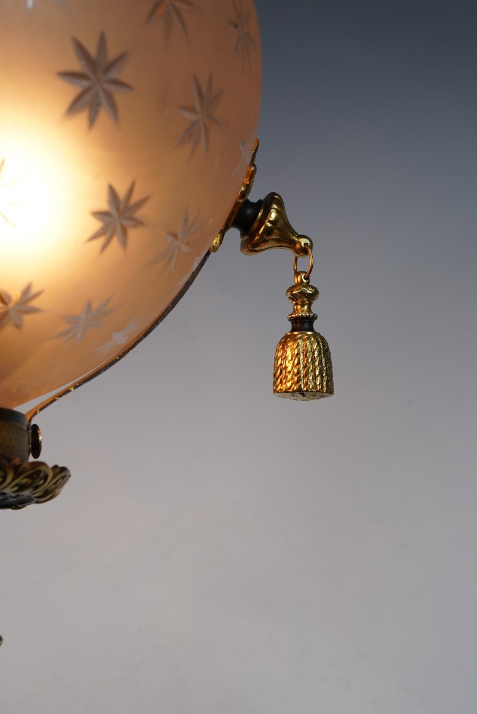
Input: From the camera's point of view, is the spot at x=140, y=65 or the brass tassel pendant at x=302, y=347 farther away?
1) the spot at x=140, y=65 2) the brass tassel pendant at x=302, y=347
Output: 2)
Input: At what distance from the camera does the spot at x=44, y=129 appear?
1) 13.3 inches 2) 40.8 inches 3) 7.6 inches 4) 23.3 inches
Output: 1)
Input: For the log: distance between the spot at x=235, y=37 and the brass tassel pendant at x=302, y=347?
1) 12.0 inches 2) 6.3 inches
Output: 2)
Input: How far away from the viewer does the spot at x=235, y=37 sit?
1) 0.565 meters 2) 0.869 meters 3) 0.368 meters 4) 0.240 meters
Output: 3)
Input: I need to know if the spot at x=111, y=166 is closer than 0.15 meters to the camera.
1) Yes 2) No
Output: 2)
